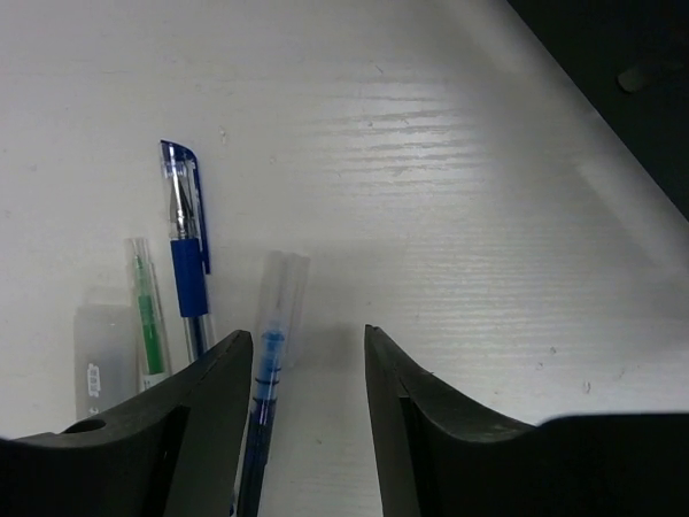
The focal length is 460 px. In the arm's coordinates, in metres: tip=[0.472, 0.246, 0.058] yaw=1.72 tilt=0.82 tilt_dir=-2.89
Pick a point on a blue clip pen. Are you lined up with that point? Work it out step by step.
Blue clip pen: at (190, 246)
Spot straight below the gripper: (318, 324)
Offset right in the image ≈ -0.047 m
Offset up in the image ≈ 0.031 m
Image right, in the arm's axes = (cos(yaw), sin(yaw)) = (cos(1.72), sin(1.72)) = (-0.149, 0.989)
Image up, in the arm's axes = (-sin(yaw), cos(yaw)) = (-0.989, -0.149)
Move = offset right × image right + offset up × image up = -0.047 × (-0.149, 0.989) + 0.031 × (-0.989, -0.149) = (-0.024, -0.051) m
Goal = tip + move = (0.472, 0.246) + (-0.024, -0.051) = (0.448, 0.195) m
Distance to move = √((-0.024)² + (-0.051)²) = 0.056 m
Lined up (within 0.02 m)? 0.056 ≥ 0.02, so no
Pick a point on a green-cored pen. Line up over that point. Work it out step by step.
Green-cored pen: at (144, 280)
Spot straight below the gripper: (318, 324)
Offset right in the image ≈ -0.069 m
Offset up in the image ≈ 0.017 m
Image right, in the arm's axes = (cos(yaw), sin(yaw)) = (cos(1.72), sin(1.72)) = (-0.149, 0.989)
Image up, in the arm's axes = (-sin(yaw), cos(yaw)) = (-0.989, -0.149)
Move = offset right × image right + offset up × image up = -0.069 × (-0.149, 0.989) + 0.017 × (-0.989, -0.149) = (-0.007, -0.071) m
Goal = tip + move = (0.472, 0.246) + (-0.007, -0.071) = (0.465, 0.175) m
Distance to move = √((-0.007)² + (-0.071)²) = 0.071 m
Lined up already (within 0.02 m)? 0.071 ≥ 0.02, so no
